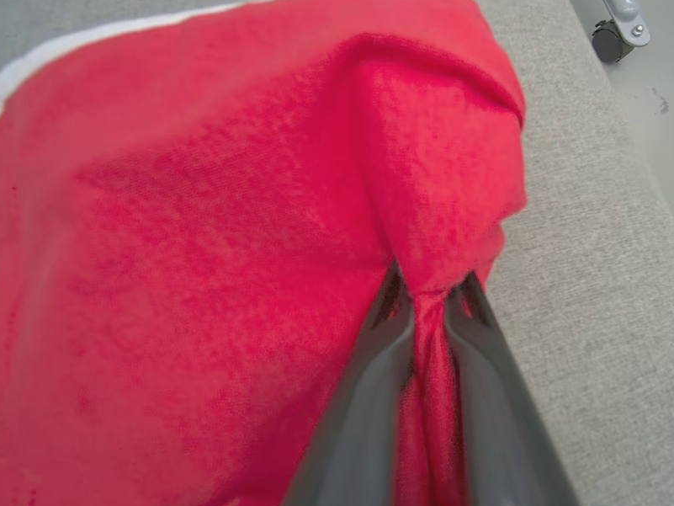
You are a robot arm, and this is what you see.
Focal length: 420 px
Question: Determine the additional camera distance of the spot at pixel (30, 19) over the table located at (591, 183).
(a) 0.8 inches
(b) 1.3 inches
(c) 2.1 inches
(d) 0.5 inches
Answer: b

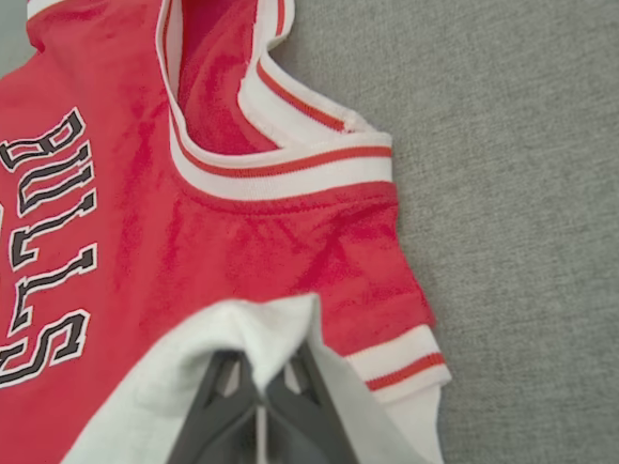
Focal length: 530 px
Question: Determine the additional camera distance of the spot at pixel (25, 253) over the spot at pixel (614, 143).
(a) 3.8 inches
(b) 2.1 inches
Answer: a

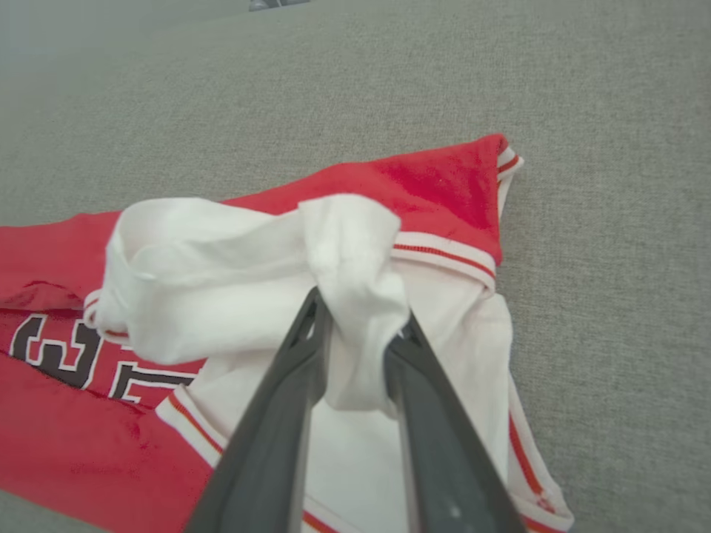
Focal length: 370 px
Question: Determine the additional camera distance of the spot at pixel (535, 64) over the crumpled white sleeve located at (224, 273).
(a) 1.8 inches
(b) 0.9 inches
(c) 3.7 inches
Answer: c

